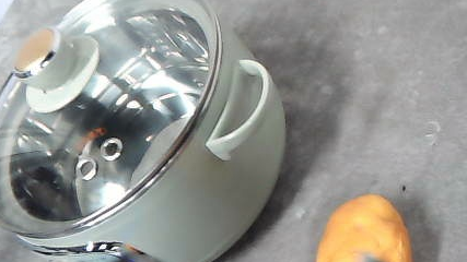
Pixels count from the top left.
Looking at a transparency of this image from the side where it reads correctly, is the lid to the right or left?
left
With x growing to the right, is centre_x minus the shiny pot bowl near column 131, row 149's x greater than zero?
yes
